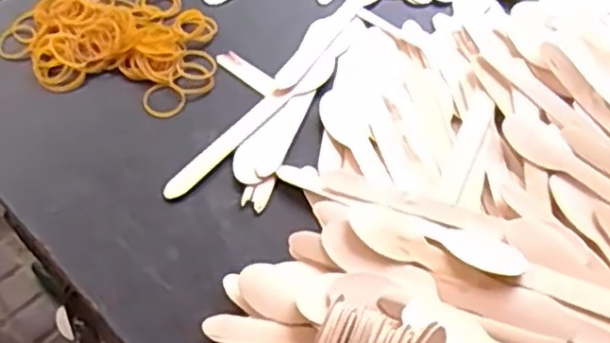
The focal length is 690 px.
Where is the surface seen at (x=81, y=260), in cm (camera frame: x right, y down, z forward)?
(-12.9, 5.1, 39.8)

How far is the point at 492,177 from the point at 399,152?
59 millimetres

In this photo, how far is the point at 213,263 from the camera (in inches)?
15.86

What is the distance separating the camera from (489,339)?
0.371 meters

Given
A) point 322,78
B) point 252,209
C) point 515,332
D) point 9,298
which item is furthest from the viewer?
point 9,298

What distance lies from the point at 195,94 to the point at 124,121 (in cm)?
5.3

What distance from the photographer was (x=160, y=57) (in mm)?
483

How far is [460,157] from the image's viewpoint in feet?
1.419

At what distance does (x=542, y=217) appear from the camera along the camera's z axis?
0.408 meters

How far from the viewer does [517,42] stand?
0.481 meters

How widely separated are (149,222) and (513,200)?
8.60 inches

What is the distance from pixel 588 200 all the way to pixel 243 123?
0.723ft

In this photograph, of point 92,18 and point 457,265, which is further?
point 92,18

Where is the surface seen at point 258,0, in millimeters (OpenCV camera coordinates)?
(-36, -132, 523)

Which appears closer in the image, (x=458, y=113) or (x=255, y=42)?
(x=458, y=113)

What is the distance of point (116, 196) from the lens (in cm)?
42.3

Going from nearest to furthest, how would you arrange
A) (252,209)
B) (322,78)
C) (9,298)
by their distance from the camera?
(252,209) → (322,78) → (9,298)

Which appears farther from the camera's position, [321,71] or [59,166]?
[321,71]

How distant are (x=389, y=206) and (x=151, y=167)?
0.151 meters

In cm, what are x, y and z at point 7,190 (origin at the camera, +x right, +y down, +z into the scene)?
(-18.5, 1.2, 42.4)

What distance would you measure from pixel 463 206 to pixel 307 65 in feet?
0.496

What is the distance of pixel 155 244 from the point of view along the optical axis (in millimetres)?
408

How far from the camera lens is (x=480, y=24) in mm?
506
